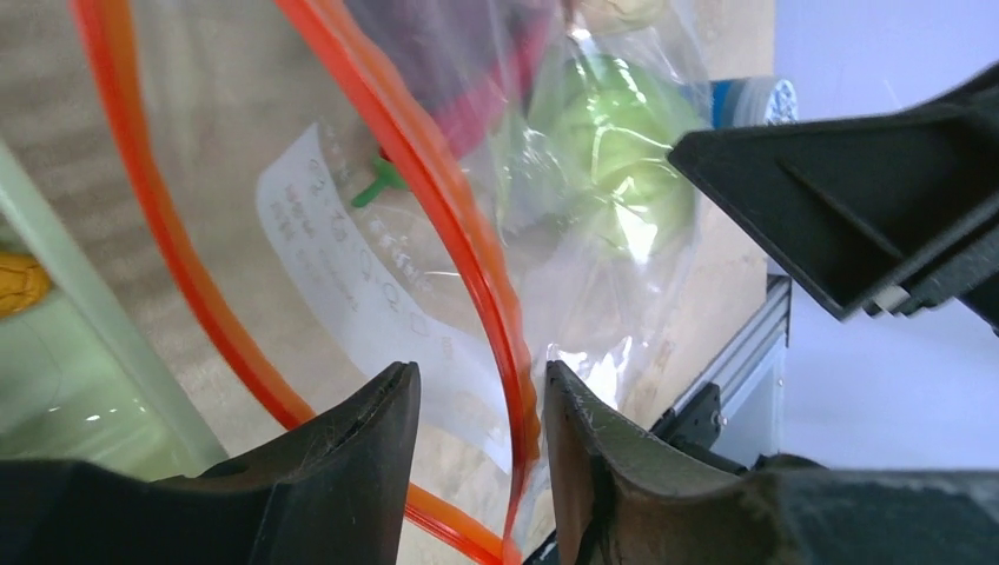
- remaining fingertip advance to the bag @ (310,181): 8.2 centimeters.
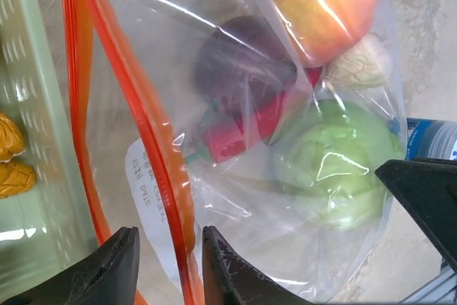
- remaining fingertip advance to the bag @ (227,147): 10.1 centimeters.
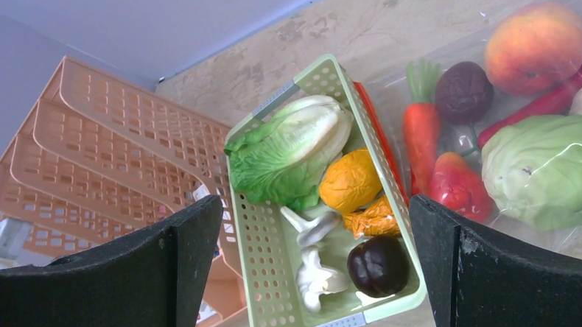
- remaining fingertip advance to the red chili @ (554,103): 13.6 centimeters.
